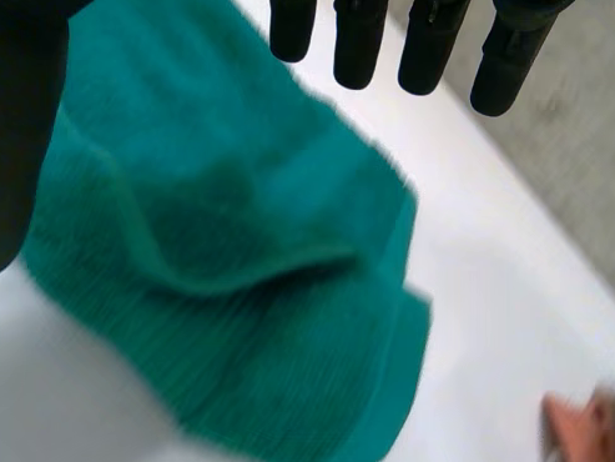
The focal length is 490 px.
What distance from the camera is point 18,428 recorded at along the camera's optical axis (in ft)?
0.484

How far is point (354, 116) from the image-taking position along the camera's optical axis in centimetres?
44.8

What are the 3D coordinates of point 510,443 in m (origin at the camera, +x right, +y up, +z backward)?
(0.122, -0.128, -0.300)

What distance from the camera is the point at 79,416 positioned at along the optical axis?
0.160 meters

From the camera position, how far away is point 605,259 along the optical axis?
57.9cm

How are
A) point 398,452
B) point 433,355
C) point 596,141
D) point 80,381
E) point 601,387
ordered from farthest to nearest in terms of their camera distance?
point 596,141, point 601,387, point 433,355, point 398,452, point 80,381

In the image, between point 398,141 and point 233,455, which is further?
point 398,141

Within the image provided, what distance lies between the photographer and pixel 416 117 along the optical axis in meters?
0.539

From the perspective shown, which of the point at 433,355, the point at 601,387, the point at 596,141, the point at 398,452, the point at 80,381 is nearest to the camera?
the point at 80,381

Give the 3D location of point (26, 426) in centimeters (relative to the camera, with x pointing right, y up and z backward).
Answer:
(-9.0, -6.3, -14.9)

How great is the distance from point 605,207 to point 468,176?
0.562 feet

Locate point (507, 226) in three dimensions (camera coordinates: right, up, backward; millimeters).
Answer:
(201, 4, -511)

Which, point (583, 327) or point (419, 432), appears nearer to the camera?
point (419, 432)

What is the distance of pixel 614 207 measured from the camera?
22.20 inches

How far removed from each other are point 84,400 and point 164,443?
0.033 m

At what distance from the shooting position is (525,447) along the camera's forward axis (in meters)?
0.307

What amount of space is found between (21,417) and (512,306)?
36.6 cm

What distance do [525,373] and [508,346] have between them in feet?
0.072

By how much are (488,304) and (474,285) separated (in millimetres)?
17

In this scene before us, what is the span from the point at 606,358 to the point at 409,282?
0.268 metres

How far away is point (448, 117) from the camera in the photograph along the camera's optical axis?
1.986ft

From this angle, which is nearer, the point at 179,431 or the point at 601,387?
the point at 179,431

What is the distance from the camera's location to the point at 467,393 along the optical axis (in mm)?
303
